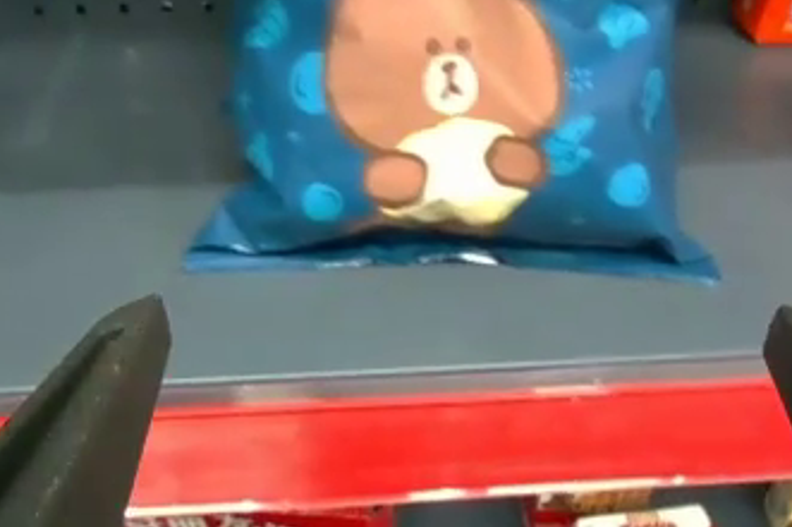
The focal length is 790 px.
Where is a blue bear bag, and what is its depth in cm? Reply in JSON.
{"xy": [455, 70], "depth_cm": 25.5}
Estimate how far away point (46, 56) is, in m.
0.432
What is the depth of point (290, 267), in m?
0.306
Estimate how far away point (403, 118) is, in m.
0.261
